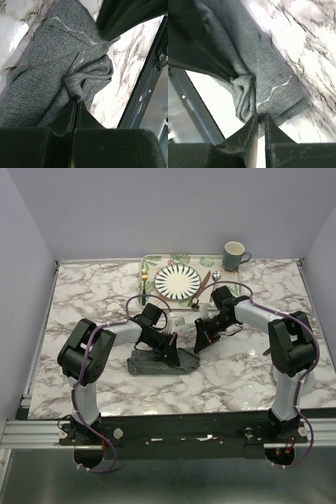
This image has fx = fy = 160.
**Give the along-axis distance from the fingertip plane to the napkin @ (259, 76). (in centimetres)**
3.1 centimetres

